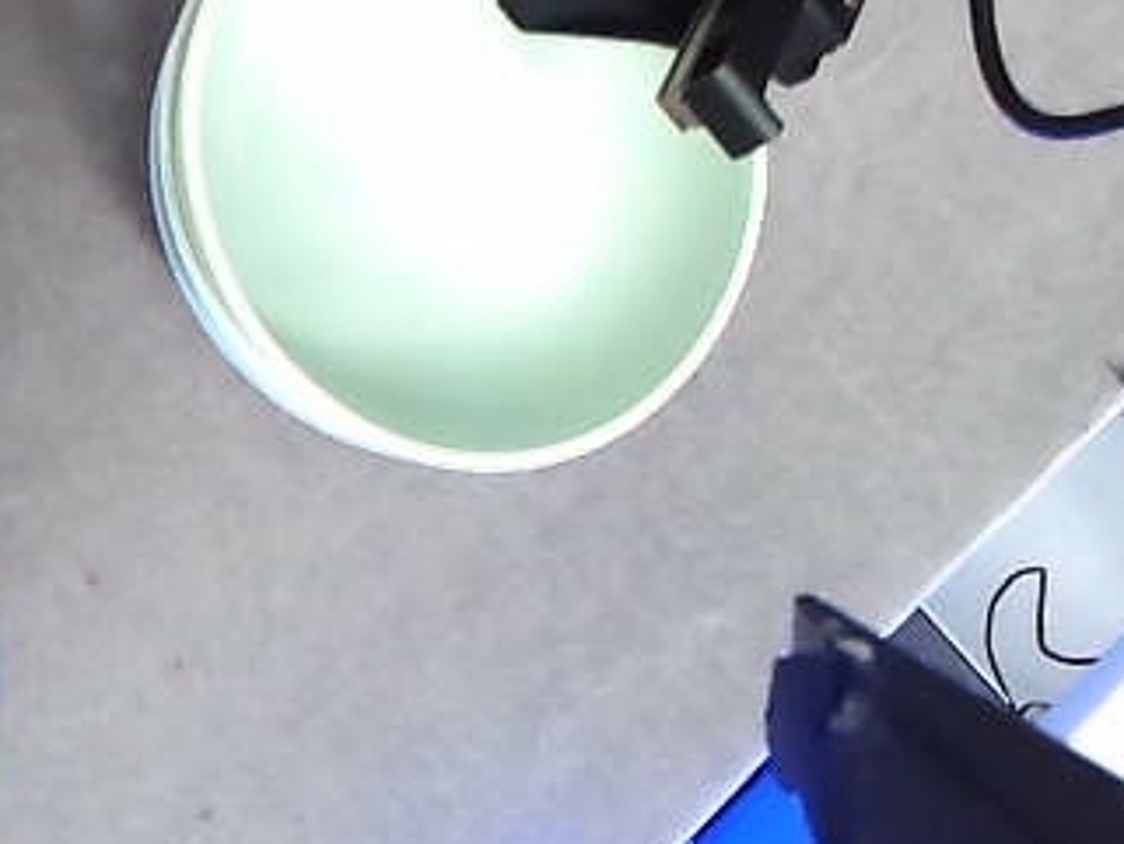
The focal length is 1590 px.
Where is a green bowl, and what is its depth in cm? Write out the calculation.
Pixel: (442, 225)
Endpoints: (191, 295), (649, 46)
Span in the image = √((649 − 191)² + (295 − 46)²) = 521 px
Actual span ≈ 12.9 cm
Distance = focal length × actual span / span in the image = 1590 × 12.9 / 521 = 39.4 cm
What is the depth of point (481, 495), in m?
0.41
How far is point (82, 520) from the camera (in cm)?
39.5
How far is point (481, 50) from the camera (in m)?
0.40
